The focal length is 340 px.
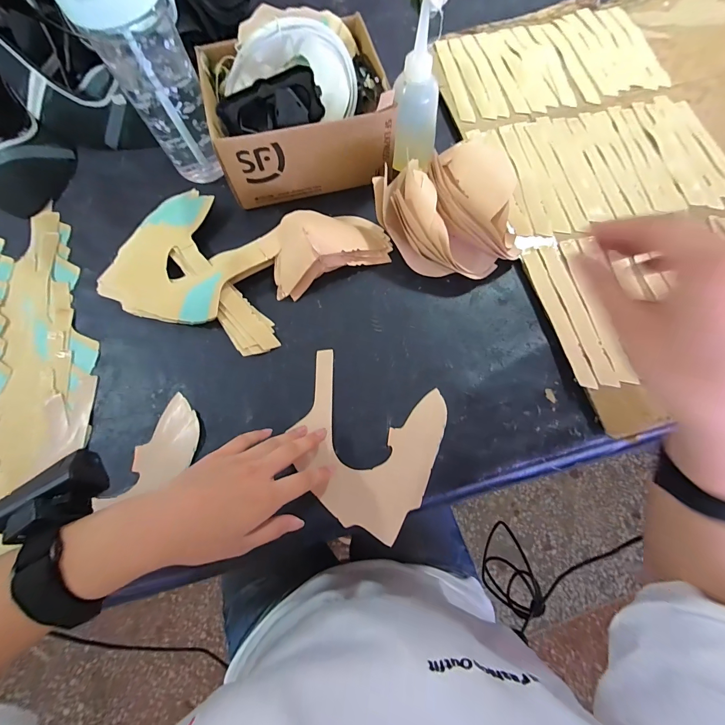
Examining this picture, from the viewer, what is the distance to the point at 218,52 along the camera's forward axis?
1.308 ft

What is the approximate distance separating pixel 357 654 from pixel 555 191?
0.529 meters

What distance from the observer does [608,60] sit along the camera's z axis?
494mm

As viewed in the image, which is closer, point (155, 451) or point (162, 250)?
point (155, 451)

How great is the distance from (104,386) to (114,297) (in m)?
0.112

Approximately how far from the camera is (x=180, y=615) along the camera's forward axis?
0.975 metres

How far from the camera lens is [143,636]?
969mm

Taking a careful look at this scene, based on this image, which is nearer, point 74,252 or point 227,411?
point 227,411

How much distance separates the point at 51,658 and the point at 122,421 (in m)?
1.146

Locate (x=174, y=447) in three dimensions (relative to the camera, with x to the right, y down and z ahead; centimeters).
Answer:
(-19.8, 9.0, 35.9)

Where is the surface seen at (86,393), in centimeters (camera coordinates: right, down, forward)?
(-31.2, 3.5, 38.5)

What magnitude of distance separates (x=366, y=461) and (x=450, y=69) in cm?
56.7

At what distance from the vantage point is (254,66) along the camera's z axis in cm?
38.4

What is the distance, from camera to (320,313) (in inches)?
16.10

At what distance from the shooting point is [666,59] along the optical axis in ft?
1.618

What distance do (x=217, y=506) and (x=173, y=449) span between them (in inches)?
5.43

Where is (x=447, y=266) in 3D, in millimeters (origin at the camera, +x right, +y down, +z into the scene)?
(99, -111, 396)

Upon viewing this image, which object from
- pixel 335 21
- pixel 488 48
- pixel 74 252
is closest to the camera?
pixel 335 21

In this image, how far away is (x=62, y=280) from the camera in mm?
425

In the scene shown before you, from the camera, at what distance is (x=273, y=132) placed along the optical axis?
36.0 centimetres

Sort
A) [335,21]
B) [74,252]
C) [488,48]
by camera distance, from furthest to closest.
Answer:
[488,48] → [74,252] → [335,21]

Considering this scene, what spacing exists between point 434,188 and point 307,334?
219 mm

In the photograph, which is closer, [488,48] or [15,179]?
[15,179]
